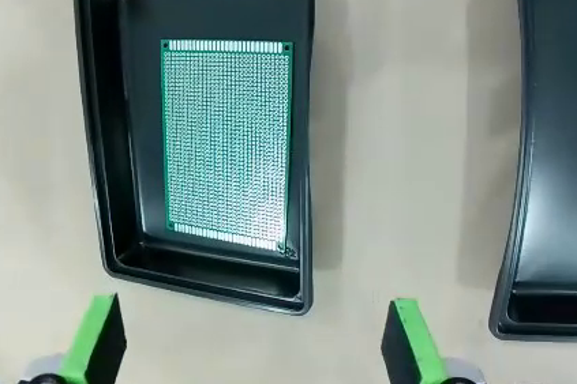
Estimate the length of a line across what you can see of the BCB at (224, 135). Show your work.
Real span ≈ 11.9 cm
Opposite edges: (222, 240), (227, 41)
Span in the image = √((227 − 222)² + (240 − 41)²) = 199 px
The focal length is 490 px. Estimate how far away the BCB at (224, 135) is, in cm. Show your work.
Distance from the camera = focal length × real span / span in the image = 490 × 11.9 / 199 = 29.3 cm
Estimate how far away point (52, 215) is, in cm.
35.2
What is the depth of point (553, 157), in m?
0.210
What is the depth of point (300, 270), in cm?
25.3
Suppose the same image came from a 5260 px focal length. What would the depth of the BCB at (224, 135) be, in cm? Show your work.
Distance from the camera = focal length × real span / span in the image = 5260 × 11.9 / 199 = 314.5 cm
